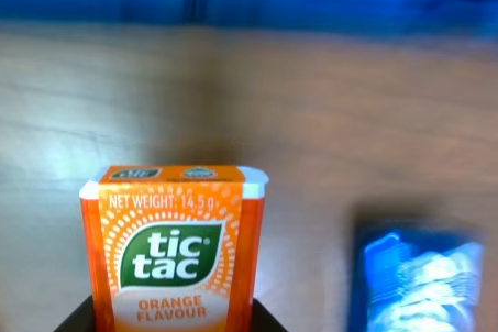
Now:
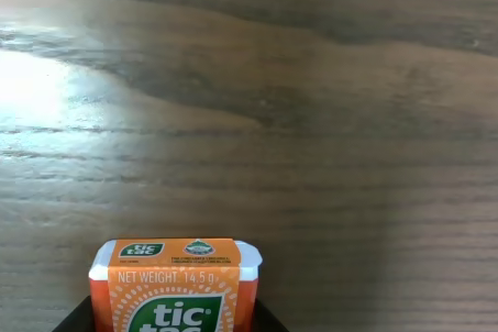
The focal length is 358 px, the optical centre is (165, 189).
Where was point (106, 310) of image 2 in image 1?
moved
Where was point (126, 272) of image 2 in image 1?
moved
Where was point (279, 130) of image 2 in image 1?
out of view
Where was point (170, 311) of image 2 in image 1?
moved
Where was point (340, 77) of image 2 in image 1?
out of view
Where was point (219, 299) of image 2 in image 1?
moved
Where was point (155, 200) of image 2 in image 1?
out of view
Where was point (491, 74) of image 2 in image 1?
out of view
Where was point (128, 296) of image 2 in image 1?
moved
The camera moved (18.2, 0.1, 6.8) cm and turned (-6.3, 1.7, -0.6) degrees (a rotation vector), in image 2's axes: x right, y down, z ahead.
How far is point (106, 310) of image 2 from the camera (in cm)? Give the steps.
Same point in image 1: it moved, so can't triangulate
Depth ≈ 7.4 cm
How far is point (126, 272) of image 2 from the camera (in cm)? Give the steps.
Same point in image 1: it moved, so can't triangulate
Depth ≈ 7.1 cm
